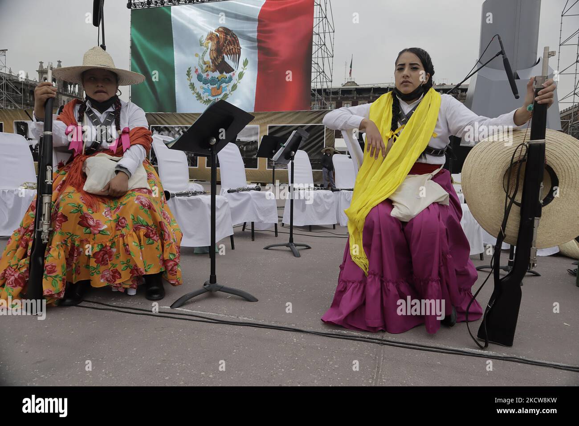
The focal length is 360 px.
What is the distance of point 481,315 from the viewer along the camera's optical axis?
2.45m

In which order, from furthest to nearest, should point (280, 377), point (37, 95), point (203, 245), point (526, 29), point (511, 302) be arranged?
point (526, 29) → point (203, 245) → point (37, 95) → point (511, 302) → point (280, 377)

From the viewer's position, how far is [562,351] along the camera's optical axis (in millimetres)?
1978

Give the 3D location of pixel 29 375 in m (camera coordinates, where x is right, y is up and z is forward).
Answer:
(-1.14, -0.71, 1.59)

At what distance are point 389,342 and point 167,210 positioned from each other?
206 centimetres

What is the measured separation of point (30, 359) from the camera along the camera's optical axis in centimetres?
174

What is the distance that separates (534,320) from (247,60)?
15.6 metres

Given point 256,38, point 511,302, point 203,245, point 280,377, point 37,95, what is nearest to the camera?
point 280,377

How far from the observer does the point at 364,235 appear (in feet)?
7.55

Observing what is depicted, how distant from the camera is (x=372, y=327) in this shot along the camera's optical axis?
2145mm

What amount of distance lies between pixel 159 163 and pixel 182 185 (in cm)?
43

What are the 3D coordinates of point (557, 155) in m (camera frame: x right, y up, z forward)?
(1.39, 0.30, 1.89)

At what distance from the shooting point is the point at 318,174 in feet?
46.2

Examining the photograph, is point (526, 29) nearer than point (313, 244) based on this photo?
No

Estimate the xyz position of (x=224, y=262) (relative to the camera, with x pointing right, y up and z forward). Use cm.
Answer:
(-69, -52, 385)

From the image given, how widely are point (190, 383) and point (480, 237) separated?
155 inches

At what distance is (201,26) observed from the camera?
16.4m

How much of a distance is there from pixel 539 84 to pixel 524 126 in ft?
1.11

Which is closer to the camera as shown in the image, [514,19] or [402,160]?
[402,160]

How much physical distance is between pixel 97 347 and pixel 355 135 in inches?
80.5

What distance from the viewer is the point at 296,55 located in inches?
587

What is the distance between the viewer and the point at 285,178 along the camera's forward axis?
14414 mm

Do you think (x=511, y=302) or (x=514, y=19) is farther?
(x=514, y=19)
